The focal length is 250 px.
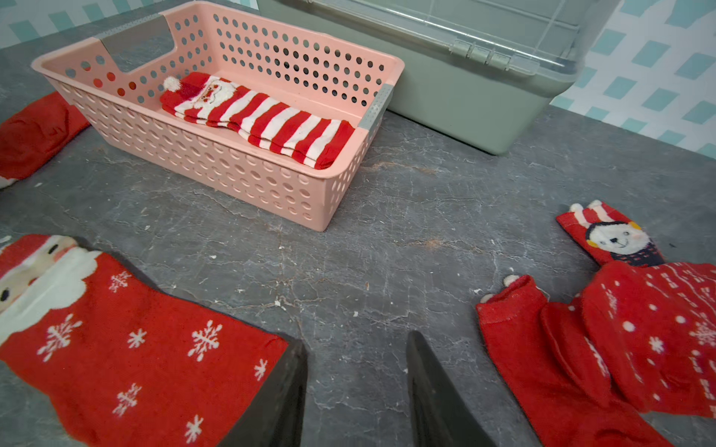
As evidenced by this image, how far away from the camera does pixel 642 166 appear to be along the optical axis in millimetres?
380

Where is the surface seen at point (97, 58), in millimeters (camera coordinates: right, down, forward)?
(-263, -152, 258)

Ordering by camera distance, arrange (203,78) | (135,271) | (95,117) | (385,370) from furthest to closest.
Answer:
(203,78)
(95,117)
(135,271)
(385,370)

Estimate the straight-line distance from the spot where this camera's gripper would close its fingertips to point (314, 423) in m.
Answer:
0.11

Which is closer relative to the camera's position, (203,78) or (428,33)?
(428,33)

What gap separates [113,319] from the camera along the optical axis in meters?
0.18

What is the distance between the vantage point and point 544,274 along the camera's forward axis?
0.25 meters

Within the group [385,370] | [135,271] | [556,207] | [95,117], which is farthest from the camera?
[556,207]

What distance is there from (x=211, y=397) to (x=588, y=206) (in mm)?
414

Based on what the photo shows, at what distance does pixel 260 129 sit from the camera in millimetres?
291

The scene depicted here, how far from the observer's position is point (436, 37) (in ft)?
0.90

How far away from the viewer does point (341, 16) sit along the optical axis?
0.31 m

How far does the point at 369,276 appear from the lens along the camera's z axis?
22.8 cm

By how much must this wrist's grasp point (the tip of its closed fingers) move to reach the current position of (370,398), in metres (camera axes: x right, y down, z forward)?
(0.012, 0.068, 0.080)

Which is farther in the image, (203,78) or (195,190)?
(203,78)

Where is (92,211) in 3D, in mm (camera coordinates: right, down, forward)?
(-247, -5, 237)

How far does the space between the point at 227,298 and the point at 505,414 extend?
0.738ft

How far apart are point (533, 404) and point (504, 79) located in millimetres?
282

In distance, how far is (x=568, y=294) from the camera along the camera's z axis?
0.783 ft

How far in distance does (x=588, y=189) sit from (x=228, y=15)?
1.742ft

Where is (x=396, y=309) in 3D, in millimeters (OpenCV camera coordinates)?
(38, 74, 213)

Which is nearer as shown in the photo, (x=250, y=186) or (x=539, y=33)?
(x=250, y=186)

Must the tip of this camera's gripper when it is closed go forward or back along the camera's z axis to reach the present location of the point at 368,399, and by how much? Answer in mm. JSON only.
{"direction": "forward", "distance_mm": 80}

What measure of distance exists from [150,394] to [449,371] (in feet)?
0.68

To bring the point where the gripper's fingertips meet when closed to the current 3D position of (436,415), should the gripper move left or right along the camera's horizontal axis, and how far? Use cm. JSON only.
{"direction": "right", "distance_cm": 2.1}

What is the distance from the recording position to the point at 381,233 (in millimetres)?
256

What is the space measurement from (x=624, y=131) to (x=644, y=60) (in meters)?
0.10
